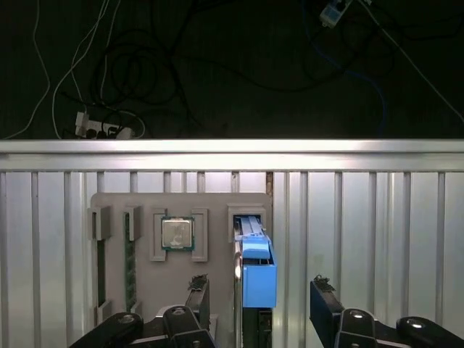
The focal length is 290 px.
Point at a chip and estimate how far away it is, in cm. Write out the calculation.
Pixel: (176, 233)
Opposite edges: (177, 217), (177, 249)
Size in pixels = 249 - 217 = 32 px
Actual size ≈ 3.5 cm
Depth = focal length · actual size / size in pixels = 290 · 3.5 / 32 = 31.7 cm
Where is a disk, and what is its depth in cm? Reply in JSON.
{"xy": [257, 270], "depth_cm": 17.5}
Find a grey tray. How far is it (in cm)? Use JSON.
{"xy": [217, 205], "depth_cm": 32.6}
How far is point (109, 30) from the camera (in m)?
1.162
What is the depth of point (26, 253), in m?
0.339
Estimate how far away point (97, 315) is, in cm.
31.3
